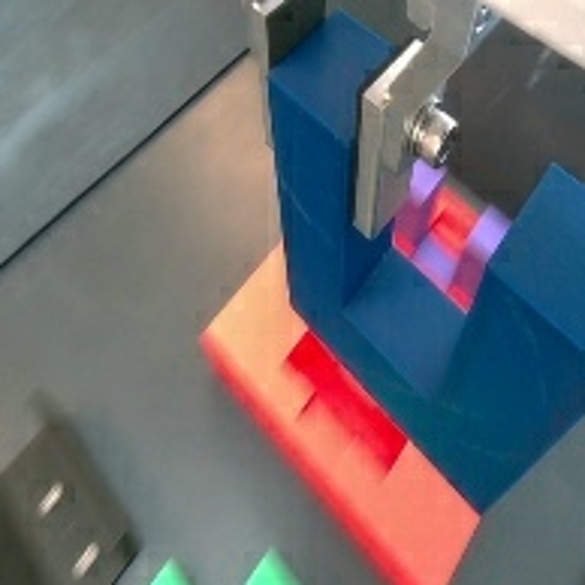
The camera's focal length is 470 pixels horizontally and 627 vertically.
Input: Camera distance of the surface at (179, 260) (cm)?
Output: 48.2 centimeters
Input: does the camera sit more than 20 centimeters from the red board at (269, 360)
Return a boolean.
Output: true
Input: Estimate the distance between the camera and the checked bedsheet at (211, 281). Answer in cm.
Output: I don't see the checked bedsheet anywhere in the frame.
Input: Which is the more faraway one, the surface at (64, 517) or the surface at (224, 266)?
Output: the surface at (224, 266)
